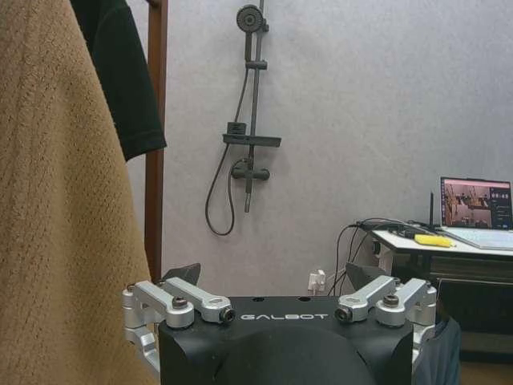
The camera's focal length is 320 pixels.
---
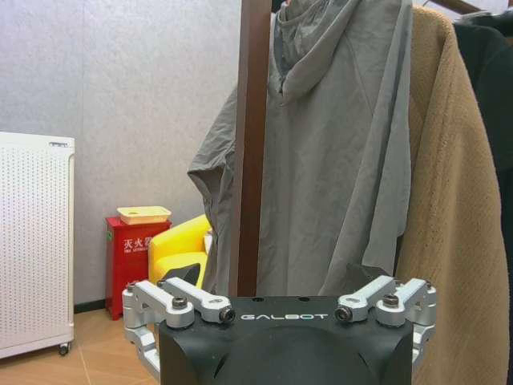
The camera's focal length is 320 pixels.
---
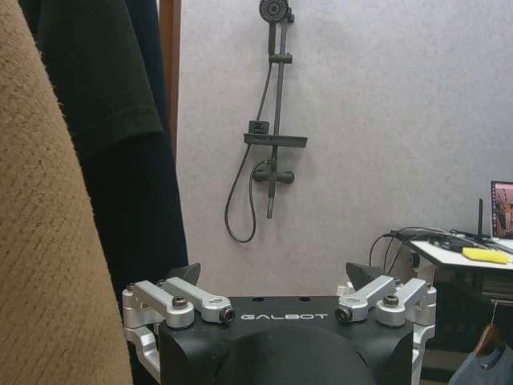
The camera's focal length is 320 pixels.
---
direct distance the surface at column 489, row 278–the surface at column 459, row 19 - 43.6 in
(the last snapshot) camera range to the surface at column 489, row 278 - 40.2 in
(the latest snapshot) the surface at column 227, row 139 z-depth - 59.7 in
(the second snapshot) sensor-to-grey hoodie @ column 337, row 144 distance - 17.4 in
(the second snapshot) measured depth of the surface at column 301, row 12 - 18.8 in
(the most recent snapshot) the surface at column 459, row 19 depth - 53.9 in
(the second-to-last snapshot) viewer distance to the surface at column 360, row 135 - 16.5 in
